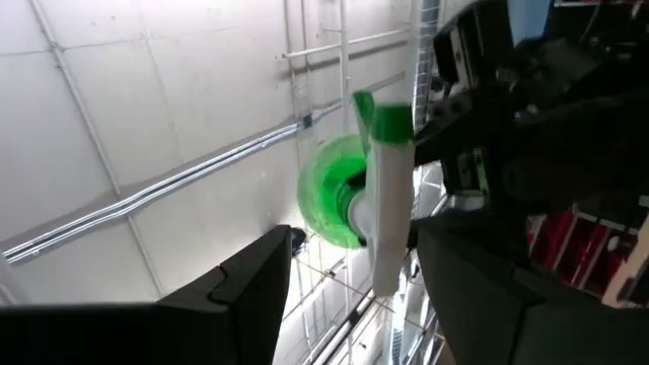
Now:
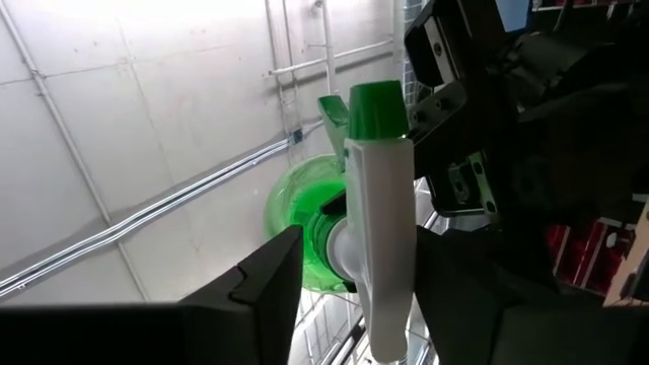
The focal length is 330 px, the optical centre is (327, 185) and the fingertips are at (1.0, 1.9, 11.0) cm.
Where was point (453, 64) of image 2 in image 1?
[469, 71]
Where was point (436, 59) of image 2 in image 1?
[456, 63]
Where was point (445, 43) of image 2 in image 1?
[465, 51]
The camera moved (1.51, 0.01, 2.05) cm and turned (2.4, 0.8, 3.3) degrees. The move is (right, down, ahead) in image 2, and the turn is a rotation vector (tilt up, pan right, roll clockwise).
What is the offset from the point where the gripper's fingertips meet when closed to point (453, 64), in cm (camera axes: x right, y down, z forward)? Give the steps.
In image 1: (469, 71)
Lens distortion: small, but there's too little parallax to triangulate reliably
Depth ≈ 15.0 cm
Right of the camera = (x - centre x) * depth / focal length = (453 - 327) * 15.0 / 330 = 5.7 cm
Down from the camera = (y - centre y) * depth / focal length = (64 - 185) * 15.0 / 330 = -5.5 cm
Offset = (right, down, depth) - fingertips = (5.7, -5.5, 15.0) - (1.0, 1.9, 11.0) = (4.7, -7.4, 4.0) cm
If I closed now, would that point be between the fingertips? no
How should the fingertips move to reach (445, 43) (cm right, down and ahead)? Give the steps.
In image 1: (465, 51)
Lens distortion: small
Without the rotation = (465, 51) rotated by (-2.4, -0.8, -3.3) degrees = (450, 60)
Parallax in y = 60 - 43 = 17 px
Pixels from centre = 60 - 185 = -125 px
Depth = (focal length * move down - pixels from centre * move ahead) / parallax = (330 * 0.01 - (-125) * 2.05) / 17 = (3.3 - (-256.25)) / 17 = 259.55 / 17 = 15.3 cm
Right of the camera = (x - centre x) * depth / focal length = (445 - 327) * 15.3 / 330 = 5.5 cm
Down from the camera = (y - centre y) * depth / focal length = (43 - 185) * 15.3 / 330 = -6.6 cm
Offset = (right, down, depth) - fingertips = (5.5, -6.6, 15.3) - (1.0, 1.9, 11.0) = (4.5, -8.5, 4.3) cm
If I closed now, would that point be between the fingertips? no
